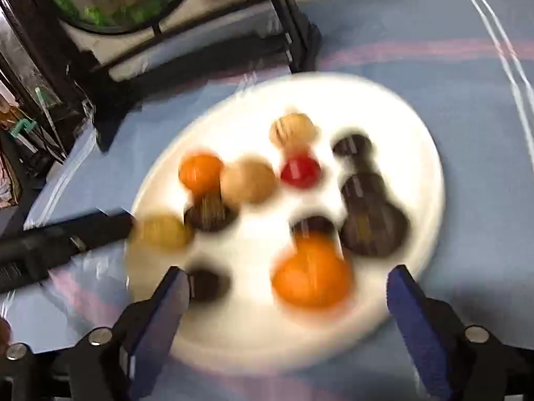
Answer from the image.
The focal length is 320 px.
**Question:** Farther one, the big orange fruit @ 312,278 or the dark fruit @ 208,214?
[A] the big orange fruit
[B] the dark fruit
**Answer:** [B]

**Question:** In this image, is the big orange fruit @ 312,278 narrower than 4 in?
[A] Yes
[B] No
**Answer:** [A]

**Question:** Find the distance between the white plate and the camera.
[A] 12 in
[B] 8 in
**Answer:** [B]

